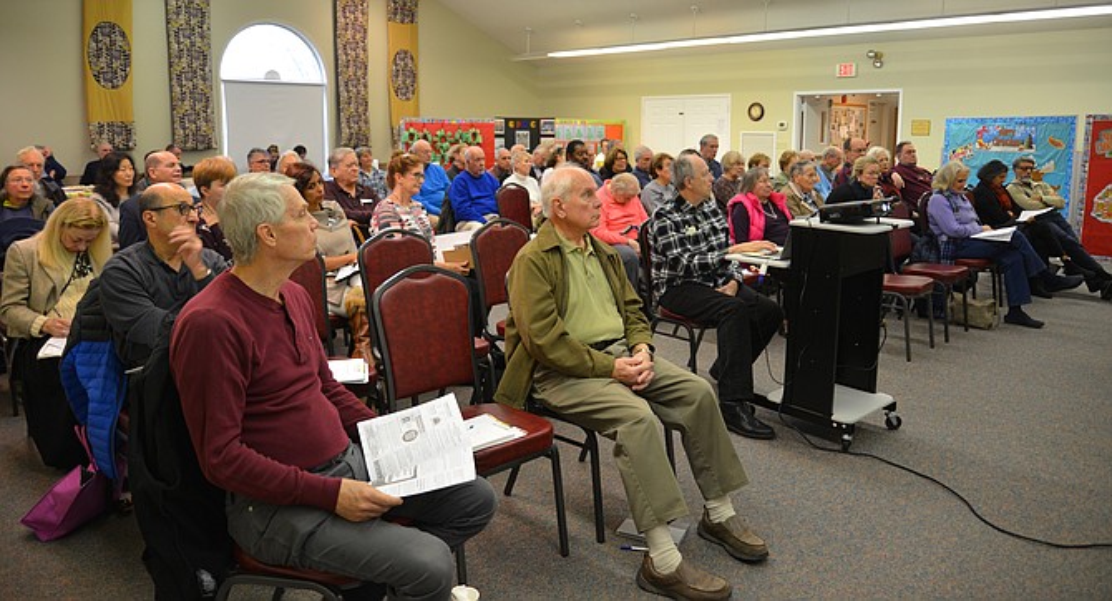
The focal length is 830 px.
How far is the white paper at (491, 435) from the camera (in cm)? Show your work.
Edges: (472, 449), (526, 432)
Real span ≈ 16.8 cm
Apparent span = √((526 - 472)² + (449 - 432)²) = 57 px
Distance = focal length × real span / apparent span = 830 × 16.8 / 57 = 244.6 cm
